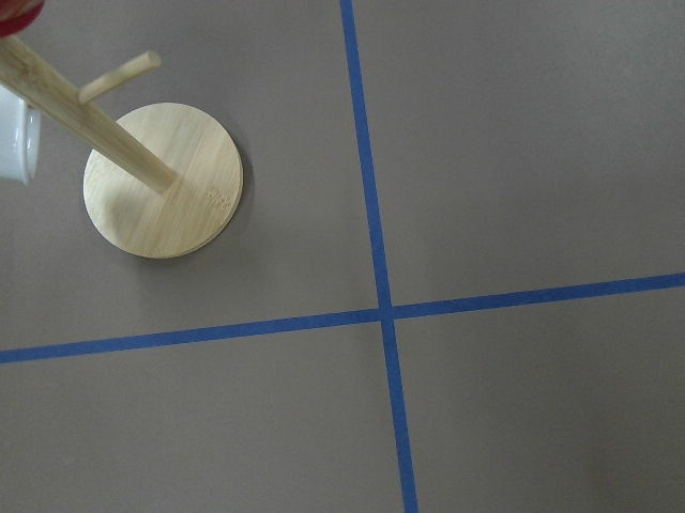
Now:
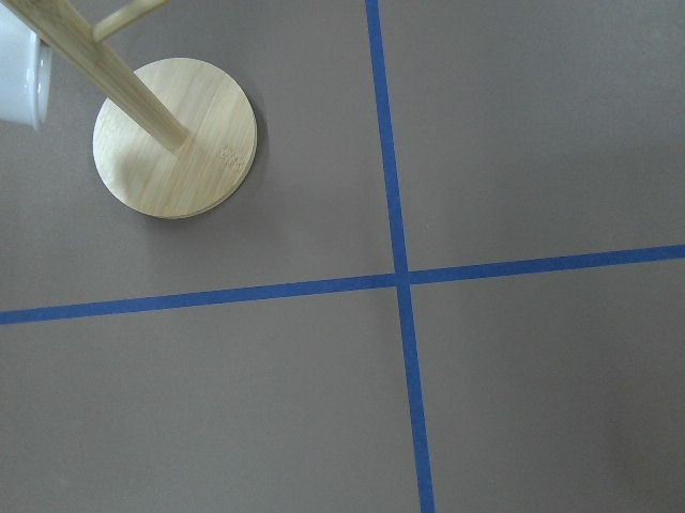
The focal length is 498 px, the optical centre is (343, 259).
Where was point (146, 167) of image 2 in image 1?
[135, 209]
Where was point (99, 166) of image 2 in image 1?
[89, 208]
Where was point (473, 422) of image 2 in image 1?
[457, 454]
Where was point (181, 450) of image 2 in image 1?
[172, 487]
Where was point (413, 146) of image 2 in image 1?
[394, 184]
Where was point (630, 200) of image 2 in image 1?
[605, 233]
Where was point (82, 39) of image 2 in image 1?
[69, 102]
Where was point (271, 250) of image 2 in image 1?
[258, 288]
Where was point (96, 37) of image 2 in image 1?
[82, 100]
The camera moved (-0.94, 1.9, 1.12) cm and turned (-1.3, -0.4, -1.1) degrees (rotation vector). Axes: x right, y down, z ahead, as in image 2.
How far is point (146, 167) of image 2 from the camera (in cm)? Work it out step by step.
In image 1: (135, 209)
Lens distortion: small
Without the rotation = (135, 209) rotated by (1.3, 0.4, 1.1) degrees = (140, 194)
Disparity in y = 194 - 167 = 27 px
Pixels from centre = 194 - 259 = -65 px
Depth = (focal length * move down - pixels from centre * move ahead) / disparity = (498 * 1.9 - (-65) * 1.12) / 27 = (946.2 - (-72.8)) / 27 = 1019 / 27 = 37.7 cm
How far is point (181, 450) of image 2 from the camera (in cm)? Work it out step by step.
In image 1: (172, 487)
Lens distortion: small
Without the rotation = (172, 487) rotated by (1.3, 0.4, 1.1) degrees = (173, 470)
Disparity in y = 470 - 450 = 20 px
Pixels from centre = 470 - 259 = 211 px
Depth = (focal length * move down - pixels from centre * move ahead) / disparity = (498 * 1.9 - 211 * 1.12) / 20 = (946.2 - 236.32) / 20 = 709.88 / 20 = 35.5 cm
